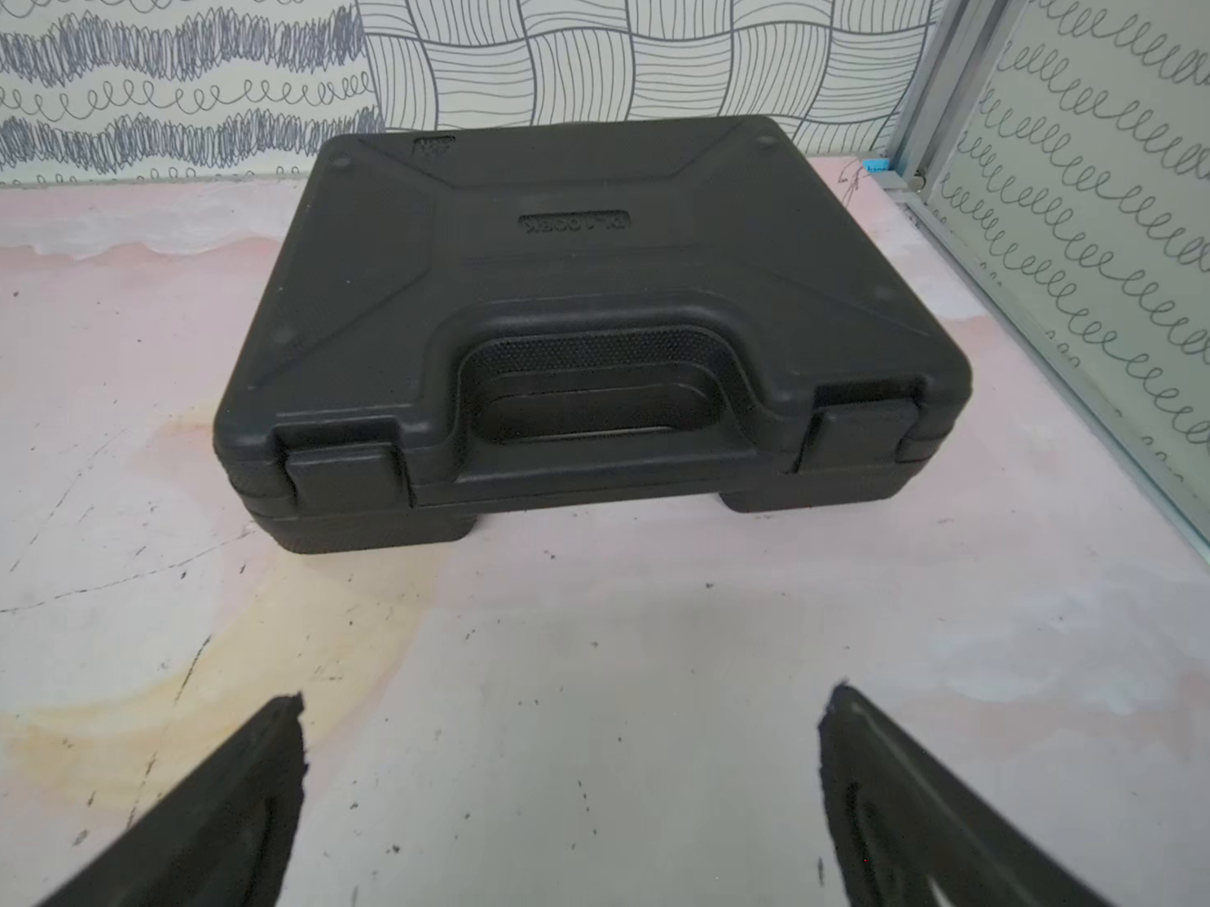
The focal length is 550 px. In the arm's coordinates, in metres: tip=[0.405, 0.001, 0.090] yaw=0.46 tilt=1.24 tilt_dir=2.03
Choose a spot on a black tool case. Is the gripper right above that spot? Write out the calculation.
Black tool case: at (592, 310)
Where the gripper would land: (556, 816)
Error right in the image ~ 0.011 m
Error up in the image ~ 0.121 m
Image right, in the arm's axes = (cos(yaw), sin(yaw)) = (cos(0.46), sin(0.46)) = (0.896, 0.444)
Image up, in the arm's axes = (-sin(yaw), cos(yaw)) = (-0.444, 0.896)
Move = error right * image right + error up * image up = 0.011 * (0.896, 0.444) + 0.121 * (-0.444, 0.896) = (-0.044, 0.113) m
Goal = tip + move = (0.405, 0.001) + (-0.044, 0.113) = (0.361, 0.114) m
Distance to move = sqrt((-0.044)**2 + 0.113**2) = 0.121 m
Lined up (within 0.02 m)? 0.121 >= 0.02, so no
